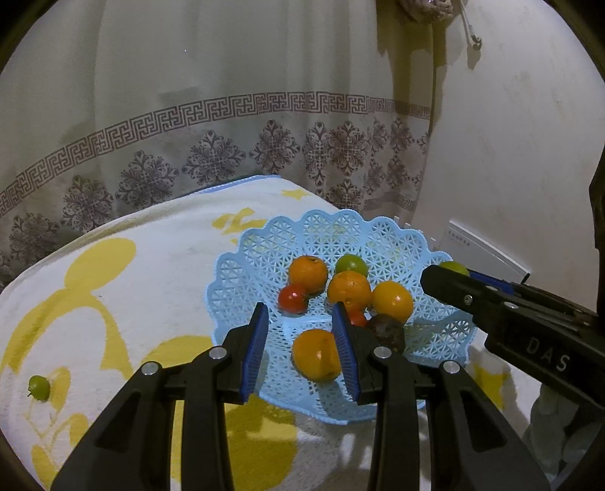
Relative to the photo, should the orange at x=316, y=360 be pushed down or up so it arrives at the green tomato-like fruit at x=349, y=261?
(a) down
(b) up
(b) up

choose one, left or right: which side of the light blue lattice basket at x=439, y=333 is the tomato at x=293, y=300 on in the picture?
(a) left
(b) right
(a) left

If the robot picked up the orange at x=316, y=360, which horizontal direction would it need to carry it to reach the light blue lattice basket at x=439, y=333?
(a) left
(b) right
(b) right

Is the measured width of the tomato at x=293, y=300 below 0.014 m?
(a) Yes
(b) No
(b) No

